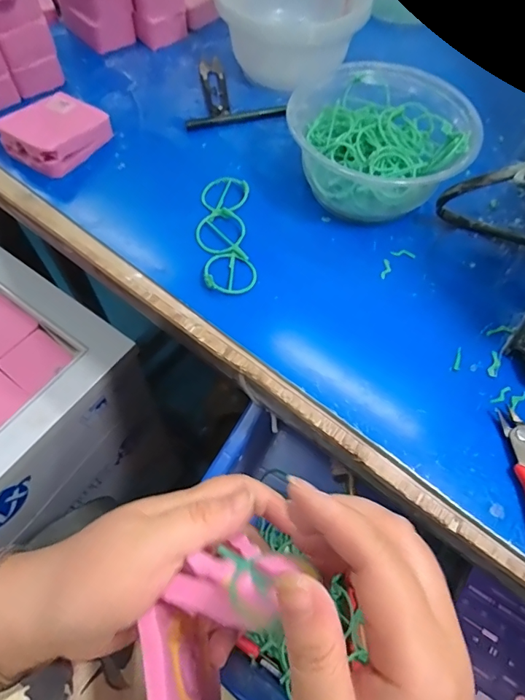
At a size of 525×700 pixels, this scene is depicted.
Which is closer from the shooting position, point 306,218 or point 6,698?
point 6,698

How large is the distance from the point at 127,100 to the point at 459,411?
388mm

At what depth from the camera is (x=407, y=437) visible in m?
0.262

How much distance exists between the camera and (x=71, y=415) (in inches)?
17.08

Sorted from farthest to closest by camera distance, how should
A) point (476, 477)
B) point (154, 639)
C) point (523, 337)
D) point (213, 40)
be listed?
point (213, 40)
point (523, 337)
point (476, 477)
point (154, 639)

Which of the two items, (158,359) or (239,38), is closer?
(239,38)

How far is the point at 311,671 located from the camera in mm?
138

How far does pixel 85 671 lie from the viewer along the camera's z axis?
22.8cm

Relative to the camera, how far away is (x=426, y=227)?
0.345 meters

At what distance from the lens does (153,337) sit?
105.9cm

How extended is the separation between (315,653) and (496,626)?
0.899ft

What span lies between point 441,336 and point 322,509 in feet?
0.583

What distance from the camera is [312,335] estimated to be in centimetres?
29.5

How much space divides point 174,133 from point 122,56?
0.452ft

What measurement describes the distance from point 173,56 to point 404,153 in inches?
10.90

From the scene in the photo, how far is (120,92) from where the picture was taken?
0.414 meters

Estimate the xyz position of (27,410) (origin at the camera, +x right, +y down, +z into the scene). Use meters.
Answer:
(-0.225, 0.058, 0.423)

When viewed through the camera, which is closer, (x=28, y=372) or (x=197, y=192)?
(x=197, y=192)

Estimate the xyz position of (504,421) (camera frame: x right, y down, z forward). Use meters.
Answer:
(0.144, 0.043, 0.264)

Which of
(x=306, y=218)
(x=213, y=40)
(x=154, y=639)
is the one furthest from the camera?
(x=213, y=40)

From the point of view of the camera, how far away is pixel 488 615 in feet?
1.096

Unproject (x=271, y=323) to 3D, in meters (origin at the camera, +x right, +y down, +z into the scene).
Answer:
(0.006, -0.018, 0.296)

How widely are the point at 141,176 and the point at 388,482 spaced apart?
297mm
